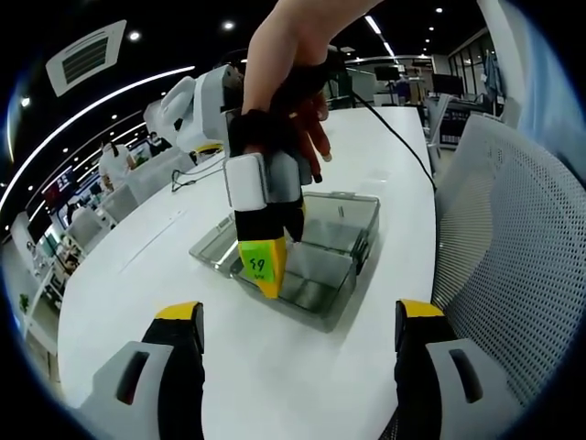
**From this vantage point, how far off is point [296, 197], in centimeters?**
Approximately 14.3cm.

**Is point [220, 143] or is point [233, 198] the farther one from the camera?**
Point [220, 143].

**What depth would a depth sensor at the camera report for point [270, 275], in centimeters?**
Approximately 13.5cm.

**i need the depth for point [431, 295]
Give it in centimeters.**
Approximately 15.0cm.

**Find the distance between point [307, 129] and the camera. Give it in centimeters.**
Approximately 16.4cm.

